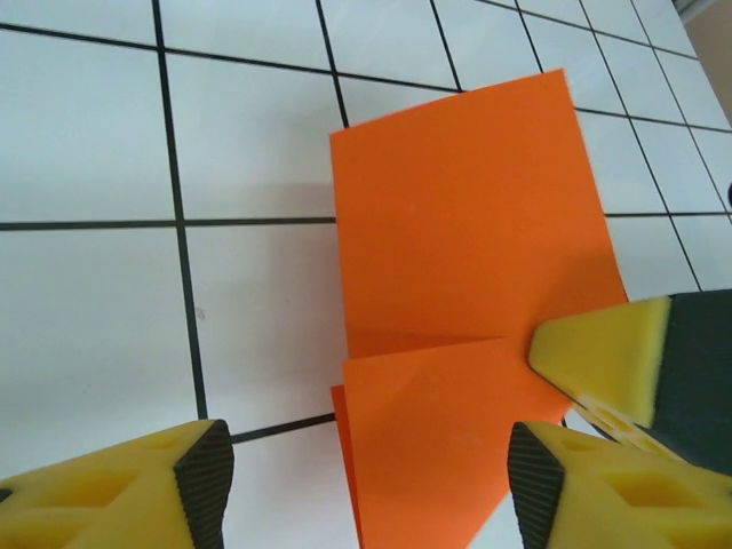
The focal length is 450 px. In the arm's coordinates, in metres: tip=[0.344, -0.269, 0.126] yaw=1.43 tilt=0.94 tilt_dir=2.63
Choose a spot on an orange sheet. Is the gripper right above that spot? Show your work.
Orange sheet: pixel (474, 237)
Going straight down, the gripper lands at: (247, 452)
Error right in the image ≈ 0.053 m
Error up in the image ≈ 0.070 m
Image right, in the arm's axes = (cos(yaw), sin(yaw)) = (cos(1.43), sin(1.43)) = (0.140, 0.990)
Image up, in the arm's axes = (-sin(yaw), cos(yaw)) = (-0.990, 0.140)
Move = error right · image right + error up · image up = 0.053 · (0.140, 0.990) + 0.070 · (-0.990, 0.140) = (-0.062, 0.062) m
Target = tip + move = (0.344, -0.269) + (-0.062, 0.062) = (0.282, -0.207) m
Distance to move = √((-0.062)² + 0.062²) = 0.088 m
Lined up (within 0.02 m)? 0.088 ≥ 0.02, so no
